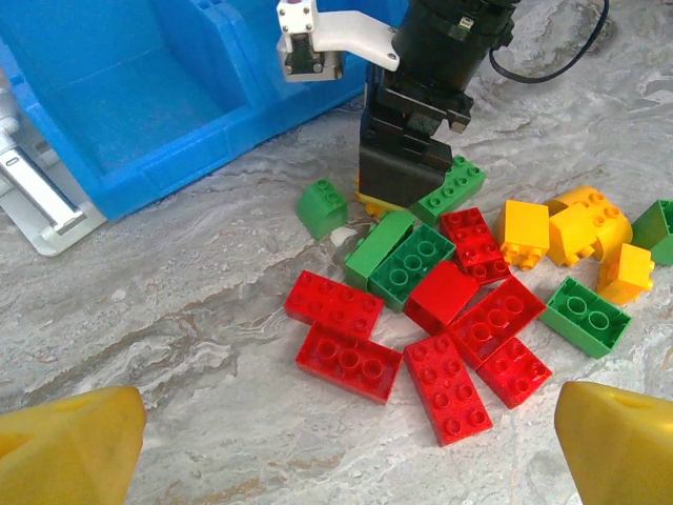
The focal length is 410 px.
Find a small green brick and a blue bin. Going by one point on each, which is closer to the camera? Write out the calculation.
Small green brick: pixel (321, 207), depth ~ 32.1 cm
Blue bin: pixel (148, 94), depth ~ 42.9 cm
Compare the depths: 32.1 < 42.9
Answer: small green brick
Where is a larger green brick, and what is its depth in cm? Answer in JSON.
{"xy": [653, 228], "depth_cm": 29.9}
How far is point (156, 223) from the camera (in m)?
0.351
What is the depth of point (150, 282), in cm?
32.2
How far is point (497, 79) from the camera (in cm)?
43.3
